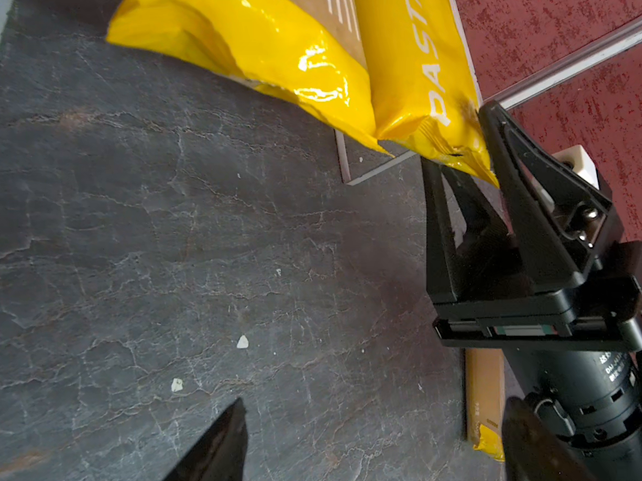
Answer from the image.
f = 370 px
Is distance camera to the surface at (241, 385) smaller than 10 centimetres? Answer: no
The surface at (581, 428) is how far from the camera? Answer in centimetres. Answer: 16.0
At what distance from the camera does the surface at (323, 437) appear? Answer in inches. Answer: 12.1
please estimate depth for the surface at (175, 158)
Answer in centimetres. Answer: 28.0
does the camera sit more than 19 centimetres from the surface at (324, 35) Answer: no
